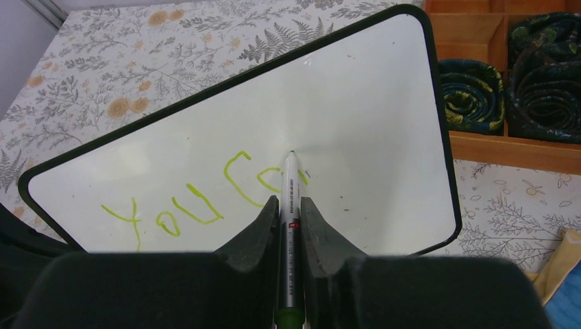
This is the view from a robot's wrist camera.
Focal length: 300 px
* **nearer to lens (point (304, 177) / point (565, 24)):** point (304, 177)
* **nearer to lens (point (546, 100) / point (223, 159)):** point (223, 159)
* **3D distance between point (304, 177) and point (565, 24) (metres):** 0.319
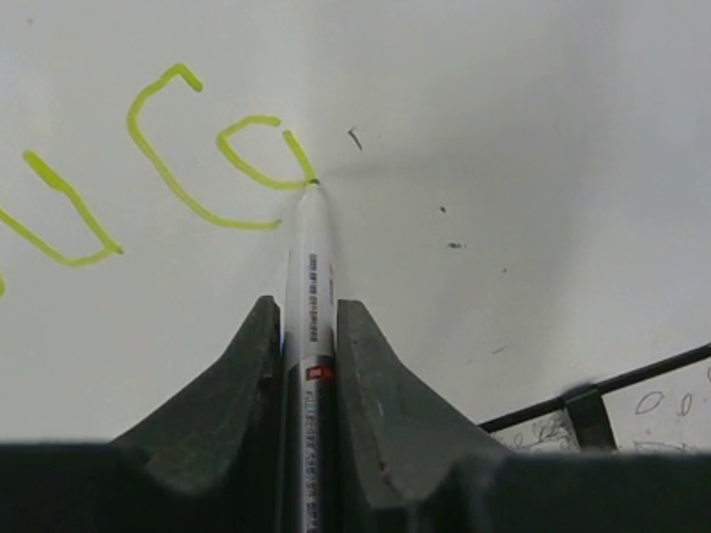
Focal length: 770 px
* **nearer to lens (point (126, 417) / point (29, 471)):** point (29, 471)
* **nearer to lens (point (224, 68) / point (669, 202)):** point (224, 68)
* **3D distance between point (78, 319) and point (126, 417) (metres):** 0.043
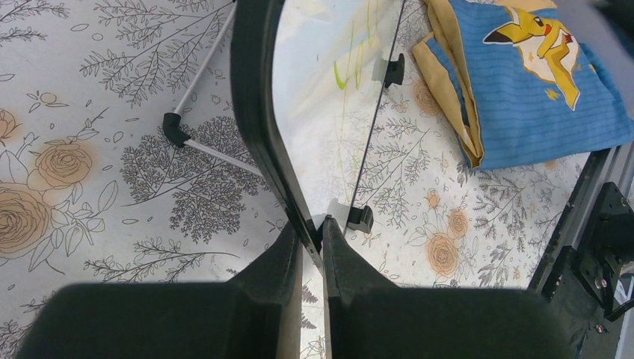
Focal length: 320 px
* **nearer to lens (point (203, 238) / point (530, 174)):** point (203, 238)
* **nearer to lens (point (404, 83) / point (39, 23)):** point (39, 23)
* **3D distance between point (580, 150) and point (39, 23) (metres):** 0.633
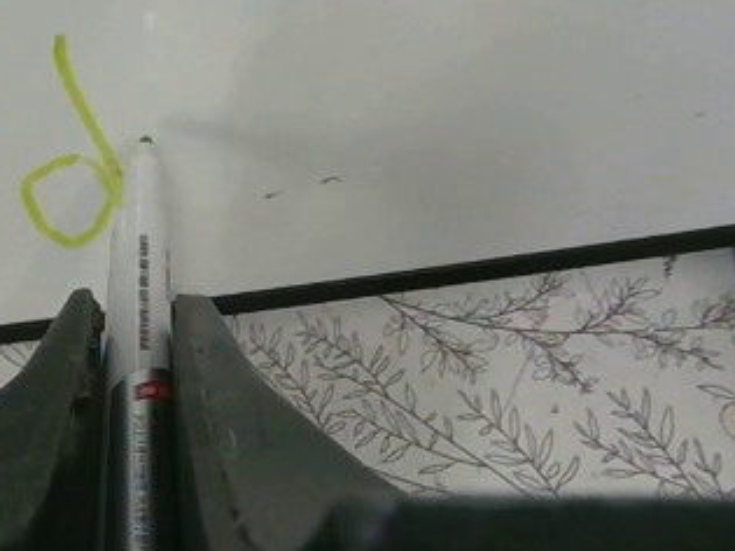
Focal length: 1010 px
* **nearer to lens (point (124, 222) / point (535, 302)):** point (124, 222)
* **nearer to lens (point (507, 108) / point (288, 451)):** point (288, 451)
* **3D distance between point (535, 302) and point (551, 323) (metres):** 0.007
